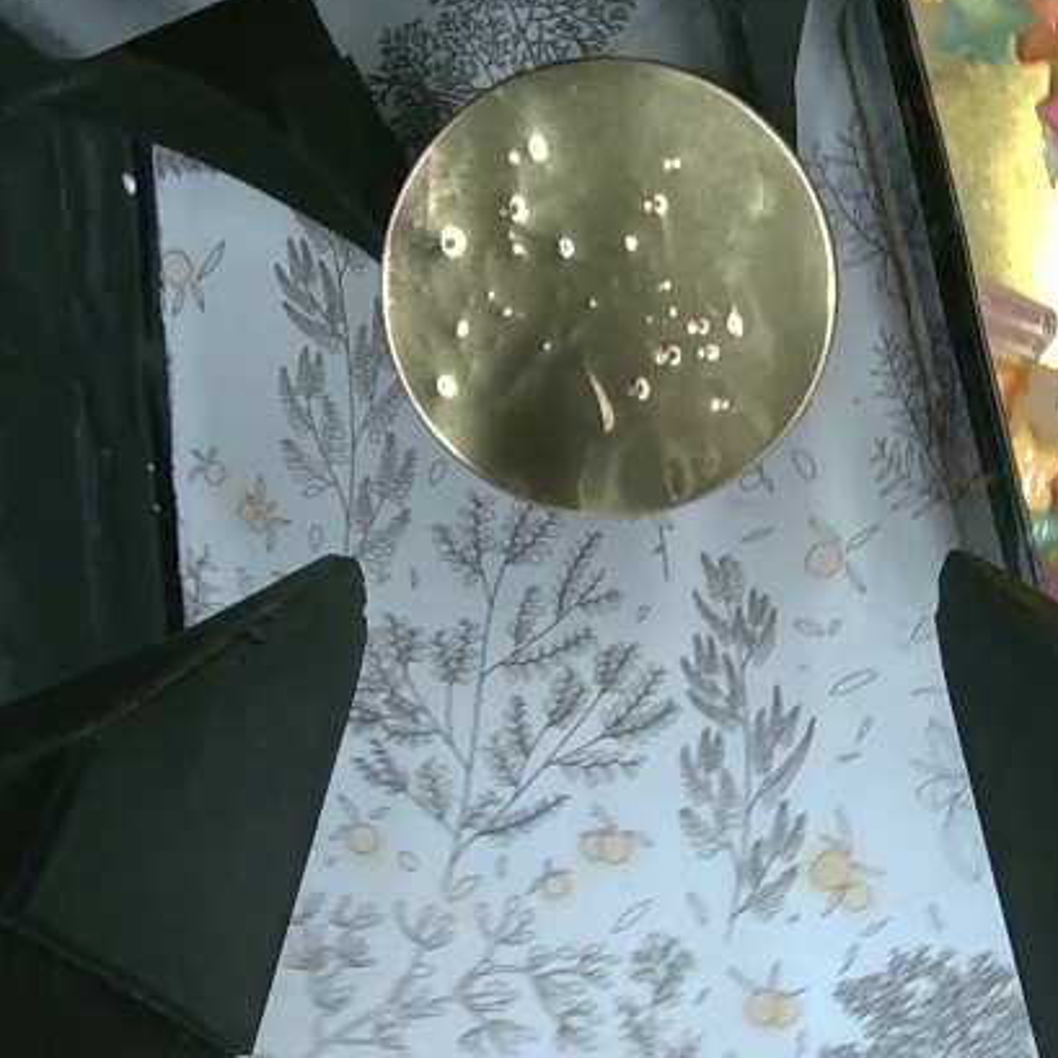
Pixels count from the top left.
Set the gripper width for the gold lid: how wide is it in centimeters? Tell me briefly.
Maybe 8.1 centimeters.
